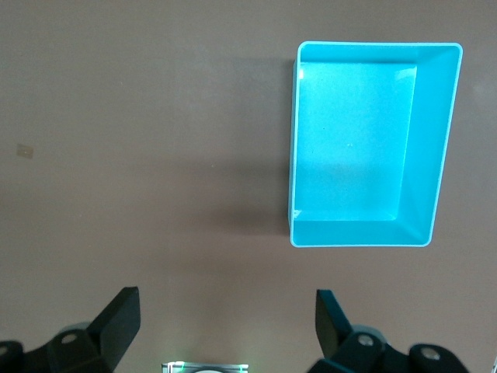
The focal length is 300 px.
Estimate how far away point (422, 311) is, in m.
0.657
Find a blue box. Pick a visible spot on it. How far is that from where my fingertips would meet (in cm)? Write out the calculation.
Where the fingertips would meet: at (230, 297), depth: about 16.4 cm
Blue box: at (439, 148), depth: about 48.2 cm
Forward = object depth - fingertip depth = 48.2 - 16.4 = 31.8 cm
Right of the fingertips: about 31.7 cm
Down from the fingertips: about -12.4 cm
Total distance = sqrt(forward^2 + right^2 + down^2) = sqrt(31.8^2 + 31.7^2 + (-12.4)^2) = 46.6 cm
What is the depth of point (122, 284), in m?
0.629
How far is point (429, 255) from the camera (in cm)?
62.6
